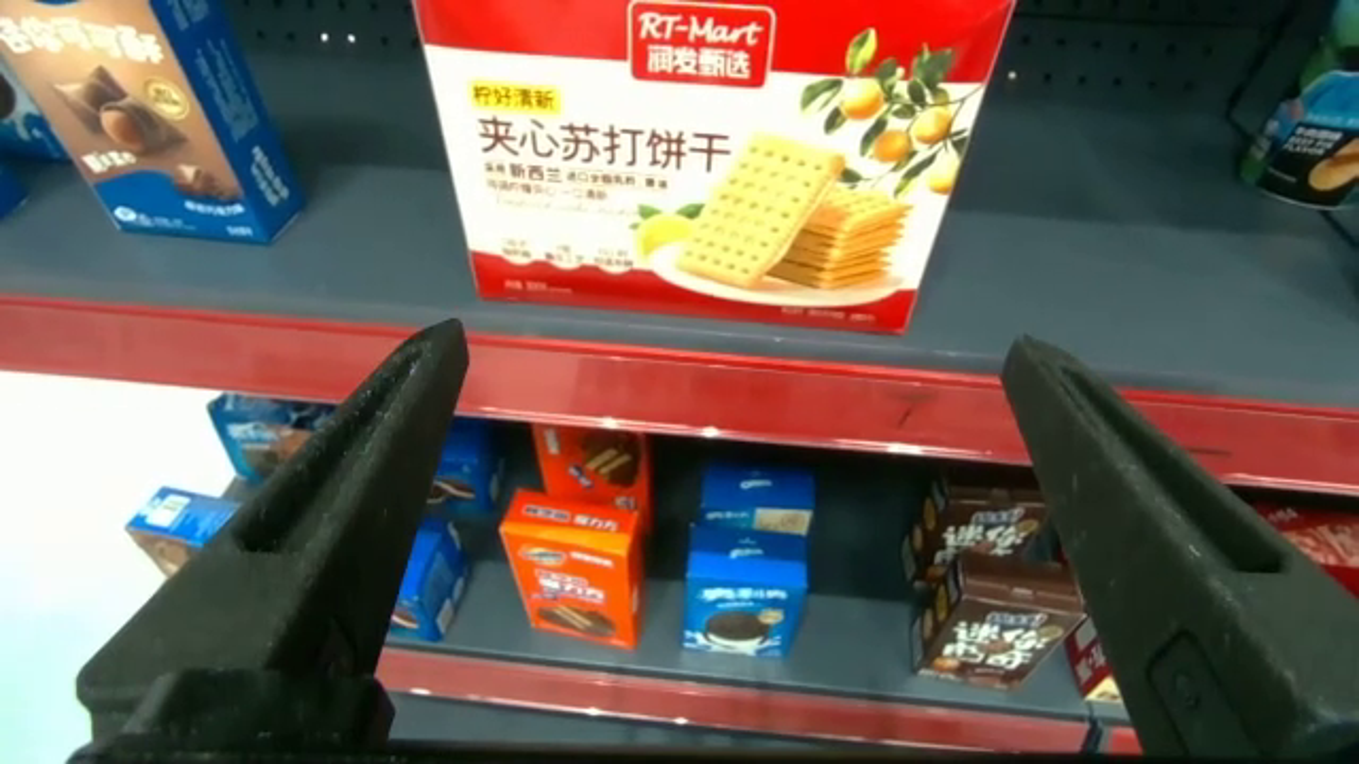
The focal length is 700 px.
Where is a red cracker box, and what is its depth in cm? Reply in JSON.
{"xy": [710, 147], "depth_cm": 25.9}
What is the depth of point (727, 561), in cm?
54.0
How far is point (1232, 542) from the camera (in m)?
0.083
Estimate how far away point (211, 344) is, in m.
0.326
